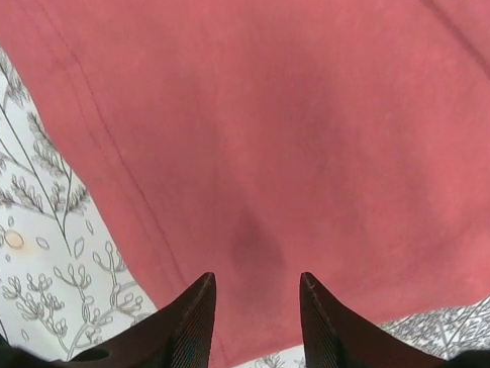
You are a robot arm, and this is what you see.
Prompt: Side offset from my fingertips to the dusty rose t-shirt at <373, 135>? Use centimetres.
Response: right 4.2 centimeters

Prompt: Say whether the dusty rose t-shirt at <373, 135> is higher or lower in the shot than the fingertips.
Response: higher

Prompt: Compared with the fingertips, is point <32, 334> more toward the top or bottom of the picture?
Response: bottom

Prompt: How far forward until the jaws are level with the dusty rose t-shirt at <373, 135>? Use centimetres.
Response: around 3.7 centimeters

